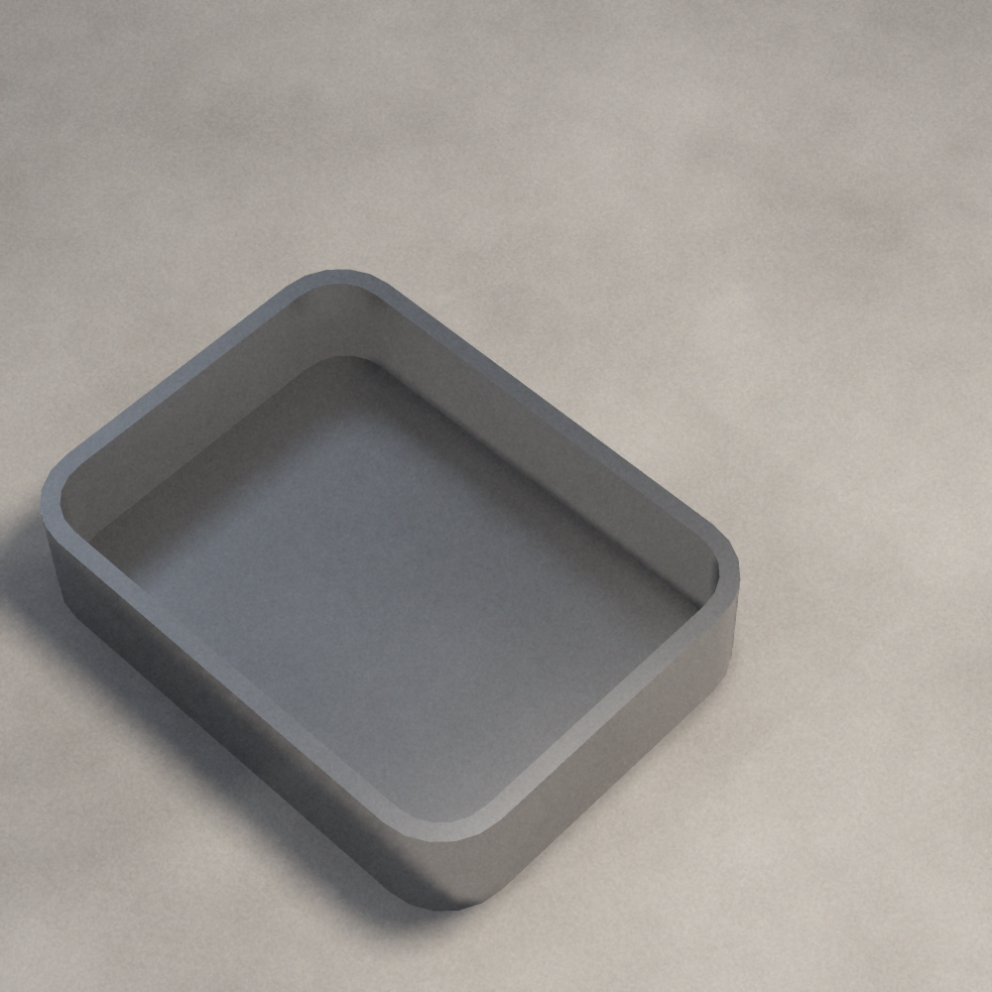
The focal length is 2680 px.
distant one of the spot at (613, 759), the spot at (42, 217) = the spot at (42, 217)
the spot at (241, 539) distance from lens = 0.559 metres
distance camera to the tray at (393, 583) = 0.552 metres
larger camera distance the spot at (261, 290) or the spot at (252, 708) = the spot at (261, 290)
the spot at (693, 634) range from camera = 0.515 metres
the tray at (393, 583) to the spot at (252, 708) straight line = 0.057 metres
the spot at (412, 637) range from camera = 0.544 metres
